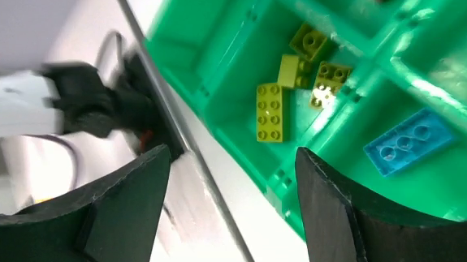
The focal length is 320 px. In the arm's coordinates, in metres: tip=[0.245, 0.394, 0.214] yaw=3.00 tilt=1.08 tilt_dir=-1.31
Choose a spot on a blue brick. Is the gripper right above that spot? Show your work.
Blue brick: pixel (407, 142)
Going straight down, the gripper lands at: (336, 146)
Gap right in the picture ~ 0.045 m
Gap up in the picture ~ 0.002 m
Picture right, in the arm's axes = (cos(yaw), sin(yaw)) = (cos(3.00), sin(3.00)) = (-0.990, 0.141)
Picture up, in the arm's axes = (-sin(yaw), cos(yaw)) = (-0.141, -0.990)
Move = gap right * picture right + gap up * picture up = 0.045 * (-0.990, 0.141) + 0.002 * (-0.141, -0.990) = (-0.045, 0.004) m
Goal = tip + move = (0.245, 0.394) + (-0.045, 0.004) = (0.200, 0.398) m
Length of the move = sqrt((-0.045)**2 + 0.004**2) = 0.045 m
Lined up (within 0.02 m)? 0.045 >= 0.02, so no
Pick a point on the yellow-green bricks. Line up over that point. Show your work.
Yellow-green bricks: pixel (269, 113)
Going straight down, the gripper lands at: (336, 146)
Gap right in the picture ~ -0.090 m
Gap up in the picture ~ 0.033 m
Picture right, in the arm's axes = (cos(yaw), sin(yaw)) = (cos(3.00), sin(3.00)) = (-0.990, 0.141)
Picture up, in the arm's axes = (-sin(yaw), cos(yaw)) = (-0.141, -0.990)
Move = gap right * picture right + gap up * picture up = -0.090 * (-0.990, 0.141) + 0.033 * (-0.141, -0.990) = (0.084, -0.045) m
Goal = tip + move = (0.245, 0.394) + (0.084, -0.045) = (0.329, 0.349) m
Length of the move = sqrt(0.084**2 + (-0.045)**2) = 0.095 m
Lined up before the move (within 0.02 m)? 0.095 >= 0.02, so no
